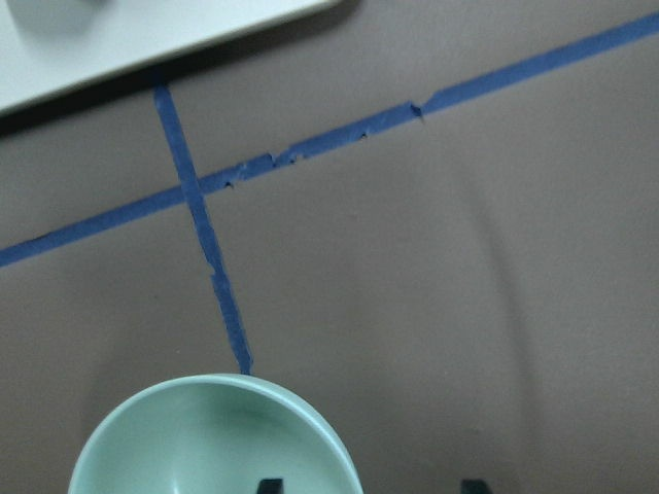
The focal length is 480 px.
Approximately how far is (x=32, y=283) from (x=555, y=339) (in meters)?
0.281

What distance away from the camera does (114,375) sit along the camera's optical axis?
0.261 meters

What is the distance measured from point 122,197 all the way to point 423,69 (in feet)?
0.572

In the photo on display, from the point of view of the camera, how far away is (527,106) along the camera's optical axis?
0.237 metres

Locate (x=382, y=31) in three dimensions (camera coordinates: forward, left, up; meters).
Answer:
(0.245, -0.027, 0.110)

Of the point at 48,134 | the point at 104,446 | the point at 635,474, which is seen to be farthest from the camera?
the point at 48,134

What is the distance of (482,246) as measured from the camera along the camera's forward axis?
239mm

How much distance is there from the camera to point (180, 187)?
0.844 feet

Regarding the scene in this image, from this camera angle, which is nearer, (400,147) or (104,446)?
(104,446)

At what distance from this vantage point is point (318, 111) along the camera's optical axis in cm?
24.9

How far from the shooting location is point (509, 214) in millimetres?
238

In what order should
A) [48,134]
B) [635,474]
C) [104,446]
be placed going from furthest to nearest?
[48,134] → [635,474] → [104,446]

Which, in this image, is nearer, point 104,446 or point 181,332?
point 104,446

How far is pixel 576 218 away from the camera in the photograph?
0.235 m

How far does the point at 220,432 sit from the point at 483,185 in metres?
0.184

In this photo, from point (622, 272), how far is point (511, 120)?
9.2 centimetres

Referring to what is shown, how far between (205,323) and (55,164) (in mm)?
123

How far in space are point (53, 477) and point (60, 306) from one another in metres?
0.096

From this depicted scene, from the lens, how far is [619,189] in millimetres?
232

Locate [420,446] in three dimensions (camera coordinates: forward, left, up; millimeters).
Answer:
(242, -46, -102)

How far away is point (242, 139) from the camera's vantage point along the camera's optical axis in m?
0.253

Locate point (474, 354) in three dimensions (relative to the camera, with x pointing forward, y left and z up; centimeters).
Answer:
(23.9, -7.2, -5.5)
